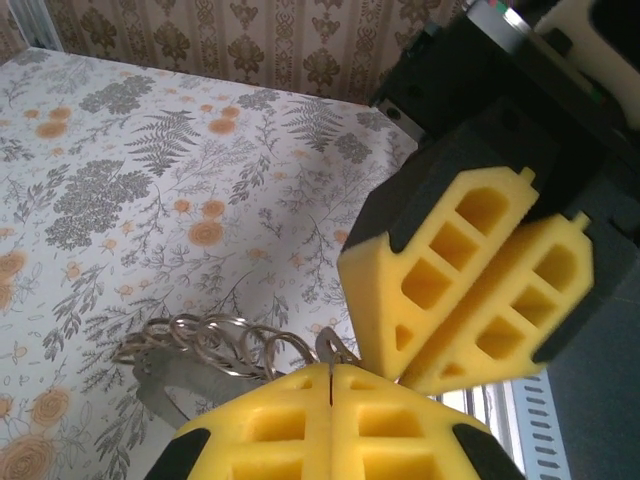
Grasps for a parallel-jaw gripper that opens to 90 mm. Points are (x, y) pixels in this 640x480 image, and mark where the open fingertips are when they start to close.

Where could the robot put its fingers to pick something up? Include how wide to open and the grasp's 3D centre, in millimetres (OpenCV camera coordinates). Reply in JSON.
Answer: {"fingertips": [[244, 352], [261, 319]], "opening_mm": 38, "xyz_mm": [-67, 91, 374]}

